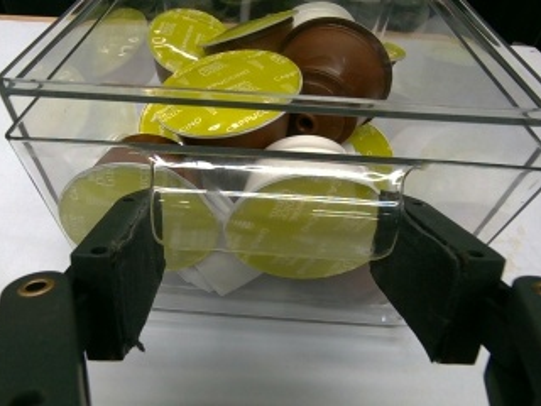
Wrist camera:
**Looking at this photo, is the point at (533, 219) farther from the camera than the point at (448, 193)?
(a) No
(b) Yes**
b

**Given the point at (387, 168) and the point at (205, 76), return the one farther from the camera.
(a) the point at (387, 168)
(b) the point at (205, 76)**
b

**So how far away from us is the point at (178, 227) in this picture?
(a) 0.173m
(b) 0.087m
(c) 0.043m
(d) 0.022m**
b

**Looking at this photo, what's the depth of the point at (132, 151)?
(a) 0.053m
(b) 0.033m
(c) 0.138m
(d) 0.085m**
d

**What distance separates the point at (352, 213) from the camera?
(a) 0.085m
(b) 0.389m
(c) 0.831m
(d) 0.182m**
a

**What is the Euclidean distance between the point at (178, 227) and the point at (132, 151)?
(a) 0.045m
(b) 0.021m
(c) 0.010m**
b

**Estimate, in the real 3D scene, the distance from the point at (387, 168) to the point at (352, 213).**
0.014m.

